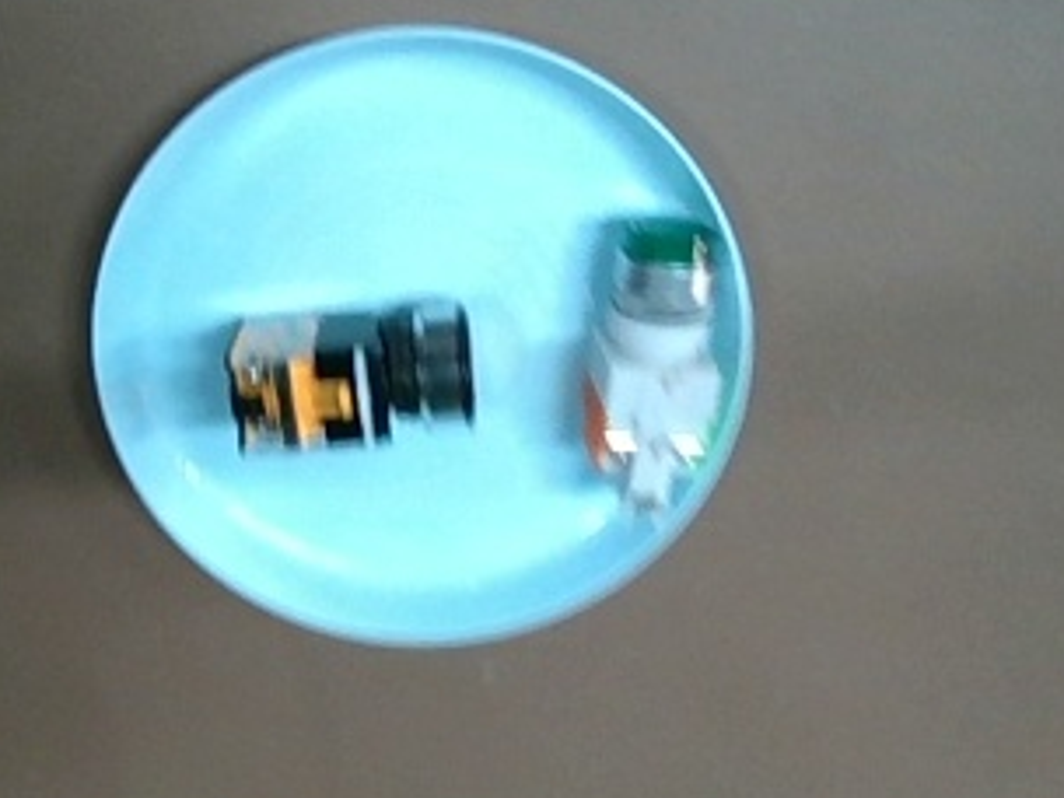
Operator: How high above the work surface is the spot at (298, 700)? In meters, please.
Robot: It's 0.000 metres up.
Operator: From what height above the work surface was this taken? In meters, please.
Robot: It's 0.372 metres up.
